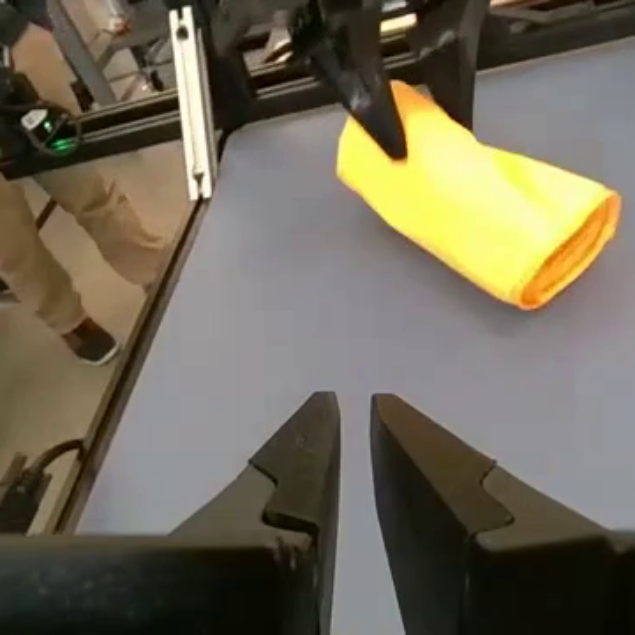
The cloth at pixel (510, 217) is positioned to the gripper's right.
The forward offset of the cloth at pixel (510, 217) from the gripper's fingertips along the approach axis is 16 cm.
